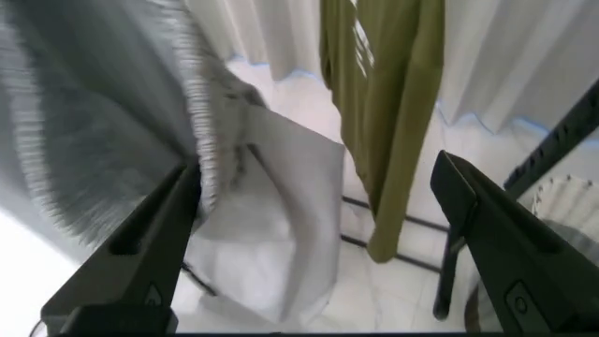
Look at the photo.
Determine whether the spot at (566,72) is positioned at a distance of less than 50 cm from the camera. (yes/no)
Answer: no
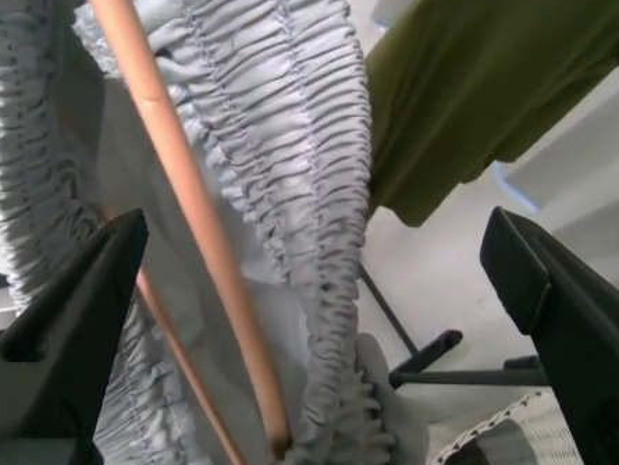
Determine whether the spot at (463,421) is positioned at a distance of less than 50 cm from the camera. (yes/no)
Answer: no
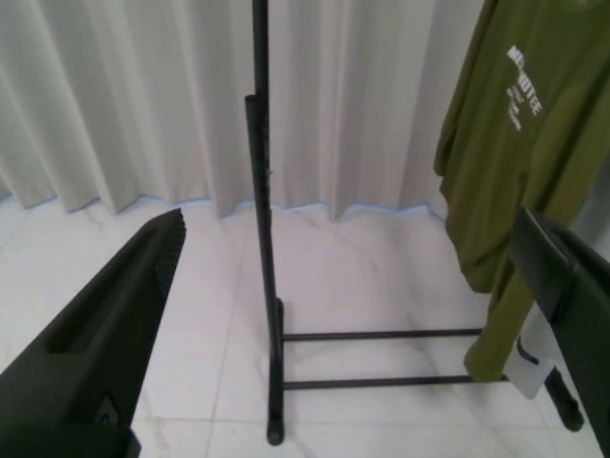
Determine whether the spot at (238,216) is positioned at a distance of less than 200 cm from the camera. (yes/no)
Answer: yes
